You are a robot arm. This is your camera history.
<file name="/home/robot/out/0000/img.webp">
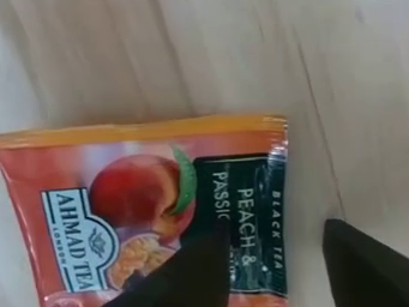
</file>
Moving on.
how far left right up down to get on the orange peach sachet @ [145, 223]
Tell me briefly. Approximately 1.4 inches left and 0.3 inches up.
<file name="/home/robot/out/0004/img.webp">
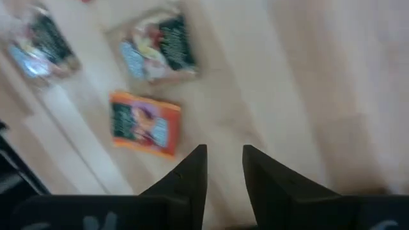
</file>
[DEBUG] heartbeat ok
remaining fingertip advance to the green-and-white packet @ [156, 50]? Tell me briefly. About 3.8 inches, forward only.
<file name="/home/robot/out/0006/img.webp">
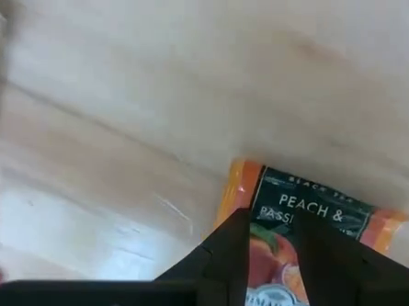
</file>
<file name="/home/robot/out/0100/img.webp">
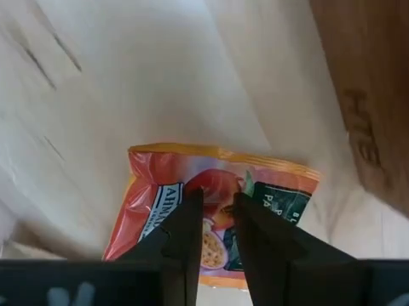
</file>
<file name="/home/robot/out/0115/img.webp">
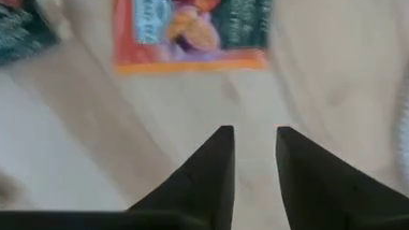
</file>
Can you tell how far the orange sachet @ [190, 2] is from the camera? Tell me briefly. Maybe 6.5 inches.
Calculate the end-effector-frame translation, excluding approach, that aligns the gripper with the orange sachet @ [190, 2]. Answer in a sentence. I'd say 1.0 inches left and 1.2 inches up.
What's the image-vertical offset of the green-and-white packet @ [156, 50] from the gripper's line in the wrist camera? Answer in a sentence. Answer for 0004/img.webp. Move 1.8 inches up.
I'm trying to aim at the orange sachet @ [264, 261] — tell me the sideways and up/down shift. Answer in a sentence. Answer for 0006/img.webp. Go 0.1 inches left and 0.6 inches down.
